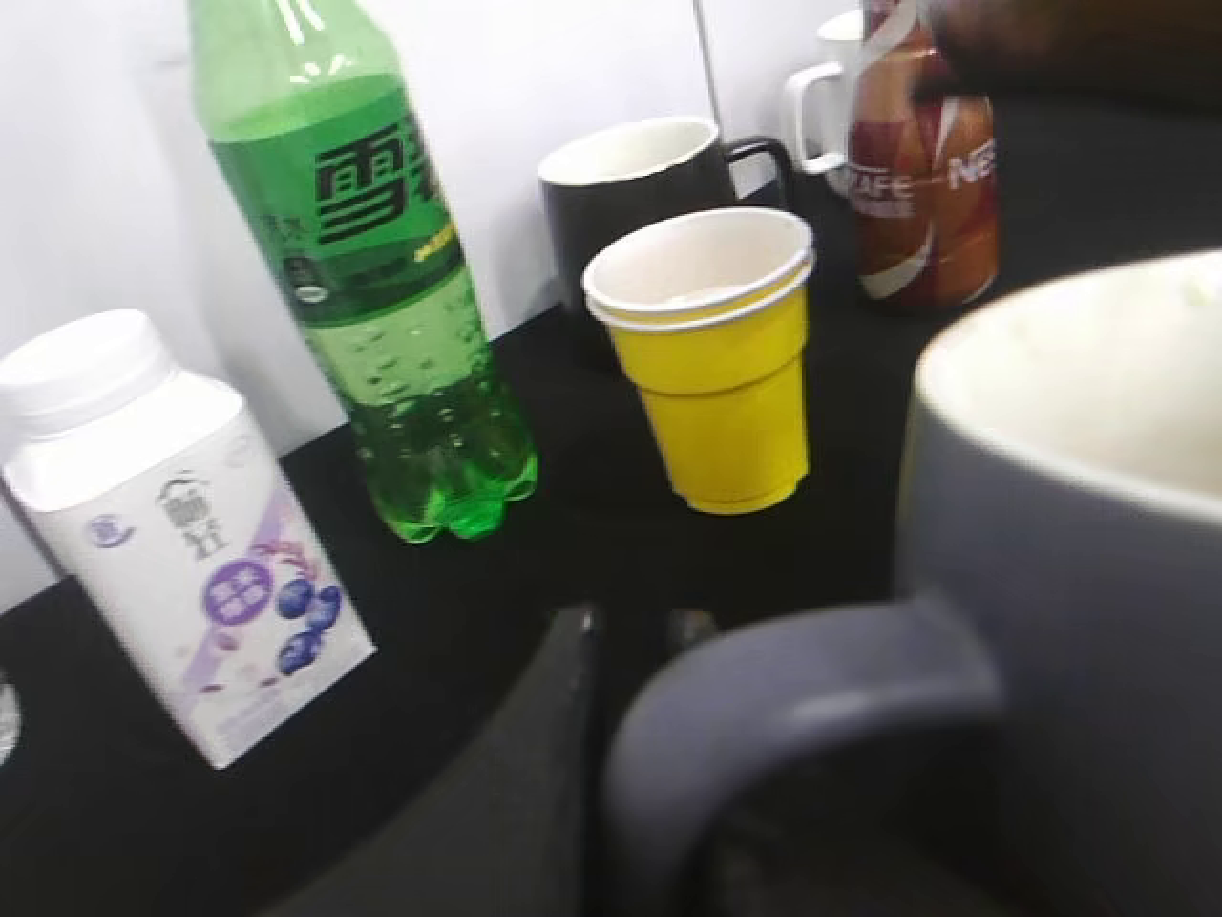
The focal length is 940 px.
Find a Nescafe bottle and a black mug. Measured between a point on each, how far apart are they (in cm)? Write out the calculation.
Nescafe bottle: at (927, 172), depth: about 37.1 cm
Black mug: at (640, 191), depth: about 37.4 cm
Gap in the image plane: about 11.2 cm
Depth gap = 37.4 - 37.1 = 0.3 cm
Total distance = sqrt(gap in the image plane^2 + depth gap^2) = sqrt(11.2^2 + 0.3^2) = 11.2 cm
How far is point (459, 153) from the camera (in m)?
0.436
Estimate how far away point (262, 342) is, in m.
0.394
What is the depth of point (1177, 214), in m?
0.409
